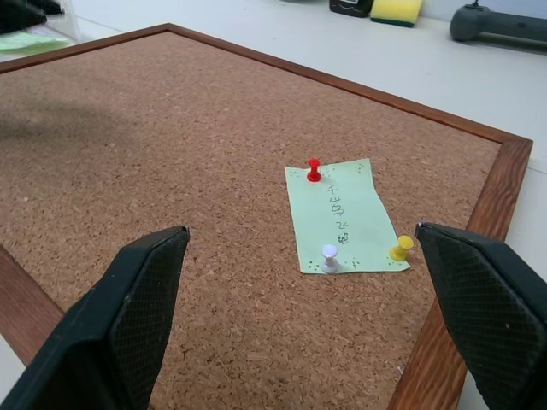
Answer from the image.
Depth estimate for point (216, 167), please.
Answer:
~19.9 cm
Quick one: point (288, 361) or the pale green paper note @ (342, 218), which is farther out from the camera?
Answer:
The pale green paper note @ (342, 218)
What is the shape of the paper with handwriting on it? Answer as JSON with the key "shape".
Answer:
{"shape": "rectangle"}
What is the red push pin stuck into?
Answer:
The red push pin is stuck through the top of the pale green note on the corkboard.
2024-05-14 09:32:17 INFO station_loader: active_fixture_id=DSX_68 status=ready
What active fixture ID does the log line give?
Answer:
The active fixture ID is DSX_68.
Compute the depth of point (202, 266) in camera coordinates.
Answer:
~14.6 cm
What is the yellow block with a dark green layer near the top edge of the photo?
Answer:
A sponge
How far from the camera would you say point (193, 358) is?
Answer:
~11.8 cm
